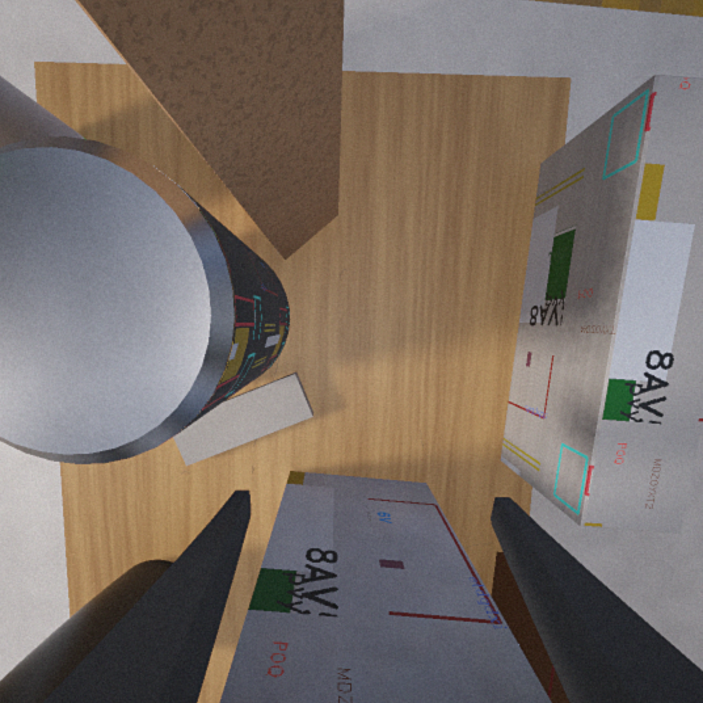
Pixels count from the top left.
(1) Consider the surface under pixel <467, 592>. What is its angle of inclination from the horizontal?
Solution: 90°
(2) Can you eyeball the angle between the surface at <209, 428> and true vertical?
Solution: 90°
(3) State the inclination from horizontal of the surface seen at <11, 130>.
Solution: 90°
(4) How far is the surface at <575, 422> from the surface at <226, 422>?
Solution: 0.157 m
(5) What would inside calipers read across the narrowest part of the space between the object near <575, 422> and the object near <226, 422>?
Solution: 0.104 m
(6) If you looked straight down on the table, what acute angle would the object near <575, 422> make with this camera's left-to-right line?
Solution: 85°
